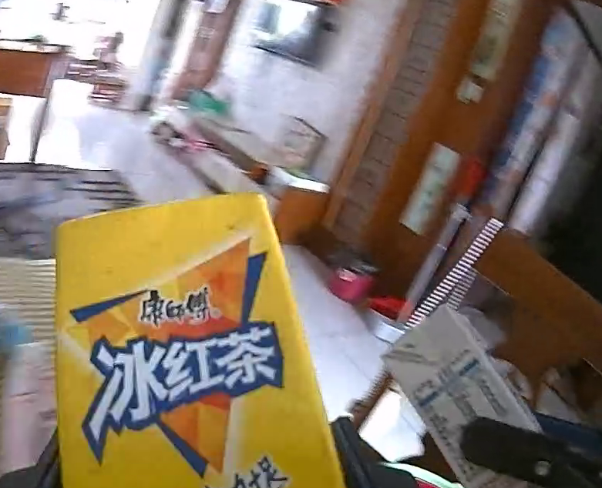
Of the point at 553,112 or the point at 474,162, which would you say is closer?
the point at 474,162

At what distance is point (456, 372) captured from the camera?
182 millimetres

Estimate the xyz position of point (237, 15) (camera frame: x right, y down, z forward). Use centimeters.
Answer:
(-47.5, -207.4, 389.9)

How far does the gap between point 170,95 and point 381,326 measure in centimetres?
342.8

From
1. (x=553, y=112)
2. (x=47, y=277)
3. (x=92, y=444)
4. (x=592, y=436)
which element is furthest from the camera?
(x=553, y=112)

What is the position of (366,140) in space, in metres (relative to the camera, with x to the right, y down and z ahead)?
(0.398, -0.613, 2.756)

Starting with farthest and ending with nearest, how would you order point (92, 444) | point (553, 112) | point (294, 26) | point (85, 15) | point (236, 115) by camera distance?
point (85, 15) → point (236, 115) → point (294, 26) → point (553, 112) → point (92, 444)

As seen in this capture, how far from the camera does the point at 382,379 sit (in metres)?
0.809

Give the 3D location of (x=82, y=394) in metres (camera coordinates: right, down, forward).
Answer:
(-0.044, 0.030, 0.086)

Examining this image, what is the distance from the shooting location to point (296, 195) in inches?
111.41

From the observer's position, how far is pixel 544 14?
207.5 centimetres

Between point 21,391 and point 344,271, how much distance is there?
230.4cm

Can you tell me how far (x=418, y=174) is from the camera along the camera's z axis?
101.22 inches

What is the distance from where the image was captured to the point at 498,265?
727 millimetres

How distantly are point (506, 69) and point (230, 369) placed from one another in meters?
2.502

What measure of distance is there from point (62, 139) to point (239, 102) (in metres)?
1.452

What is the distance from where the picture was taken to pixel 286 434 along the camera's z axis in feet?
0.289

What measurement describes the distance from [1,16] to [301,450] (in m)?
4.144

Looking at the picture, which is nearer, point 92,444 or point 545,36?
point 92,444

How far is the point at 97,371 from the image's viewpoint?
8.9cm

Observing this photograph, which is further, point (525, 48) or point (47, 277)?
point (525, 48)

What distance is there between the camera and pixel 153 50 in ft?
15.607

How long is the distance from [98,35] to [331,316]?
433.4 centimetres
